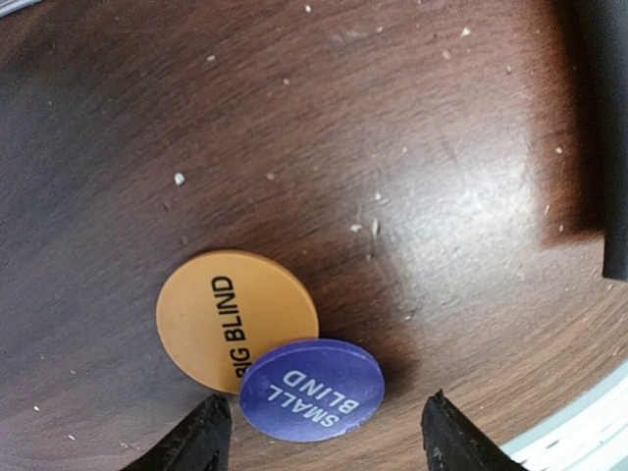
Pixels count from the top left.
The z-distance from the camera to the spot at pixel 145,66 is 6.9 cm.
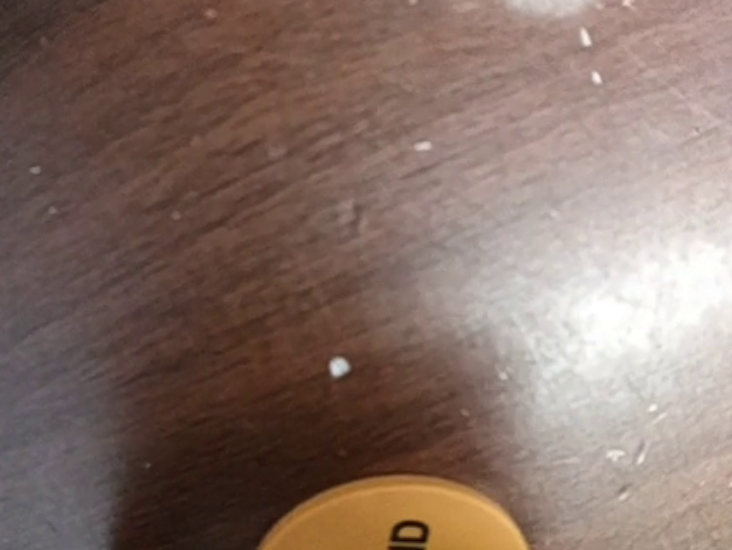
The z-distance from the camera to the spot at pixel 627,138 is 7.7 cm.
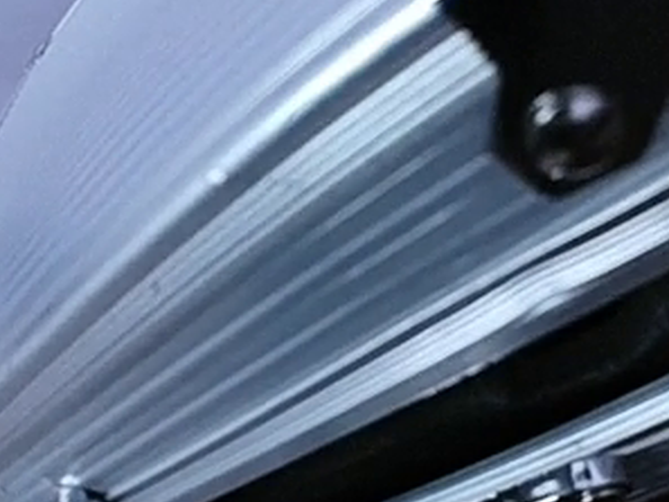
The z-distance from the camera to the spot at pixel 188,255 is 6.2 cm.
